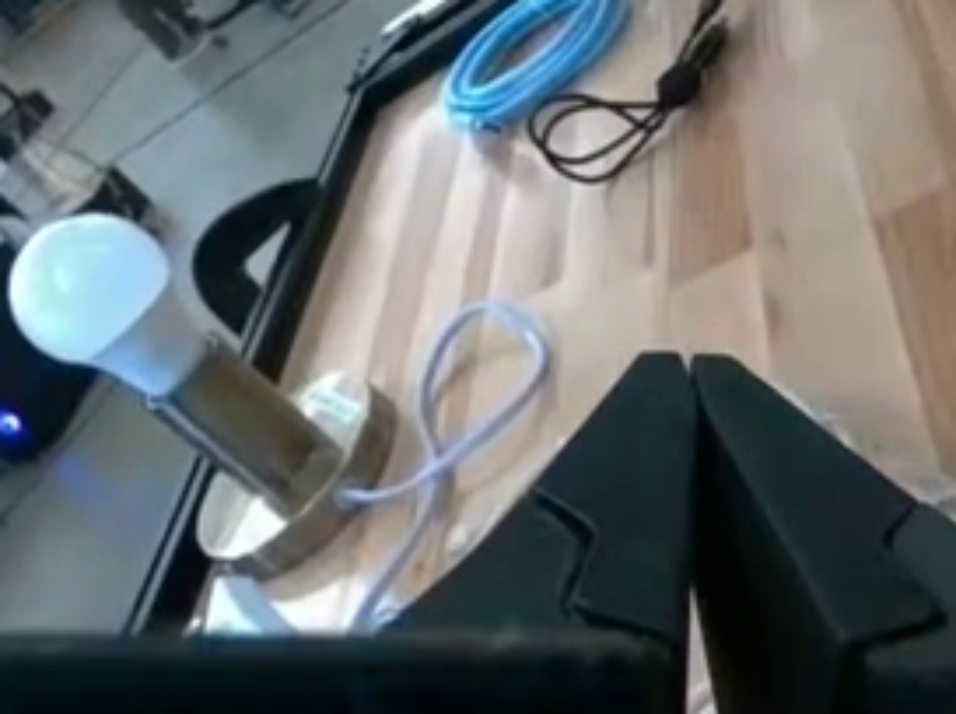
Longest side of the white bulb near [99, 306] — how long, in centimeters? Around 7.5 centimeters.
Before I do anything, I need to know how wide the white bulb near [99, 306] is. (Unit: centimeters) Around 5.3 centimeters.
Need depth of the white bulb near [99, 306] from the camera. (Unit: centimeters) Around 42.7 centimeters.
